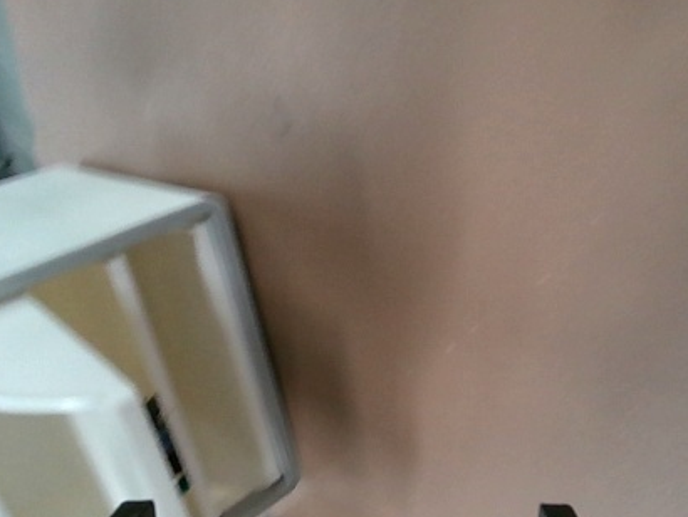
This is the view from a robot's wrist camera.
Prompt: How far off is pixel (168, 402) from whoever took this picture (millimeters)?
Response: 497 mm

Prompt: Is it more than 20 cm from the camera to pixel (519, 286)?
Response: yes

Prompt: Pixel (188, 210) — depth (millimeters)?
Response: 474 mm

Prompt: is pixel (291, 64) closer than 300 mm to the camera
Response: no

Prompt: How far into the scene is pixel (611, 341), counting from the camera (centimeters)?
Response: 27.0 cm

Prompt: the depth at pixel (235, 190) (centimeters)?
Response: 48.7 cm

